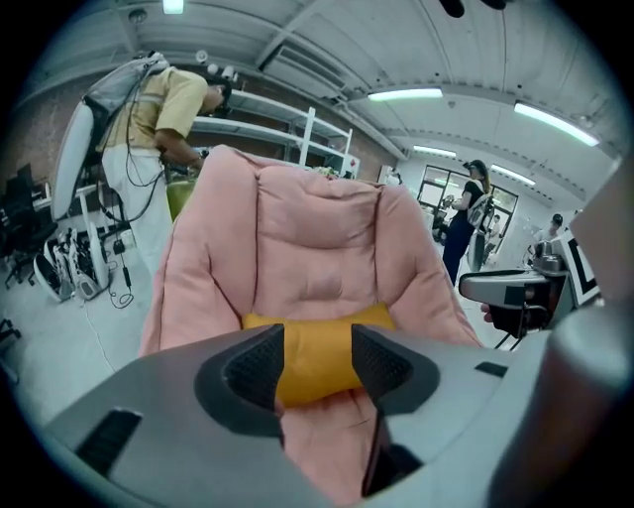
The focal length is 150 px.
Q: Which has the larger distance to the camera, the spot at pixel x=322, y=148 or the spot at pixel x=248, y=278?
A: The spot at pixel x=322, y=148
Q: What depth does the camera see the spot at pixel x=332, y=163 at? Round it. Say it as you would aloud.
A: Two hundred eighty-five centimetres
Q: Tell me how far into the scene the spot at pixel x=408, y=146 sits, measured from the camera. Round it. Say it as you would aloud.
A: Three hundred eighty-five centimetres
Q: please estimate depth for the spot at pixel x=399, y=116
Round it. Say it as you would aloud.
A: Two hundred fifty-four centimetres
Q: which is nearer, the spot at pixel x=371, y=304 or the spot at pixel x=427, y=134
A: The spot at pixel x=371, y=304
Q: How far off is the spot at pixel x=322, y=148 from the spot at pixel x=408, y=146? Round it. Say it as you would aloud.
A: Three hundred fifty-seven centimetres
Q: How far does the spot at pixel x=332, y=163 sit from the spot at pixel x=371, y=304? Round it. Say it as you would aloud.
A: Three hundred ten centimetres
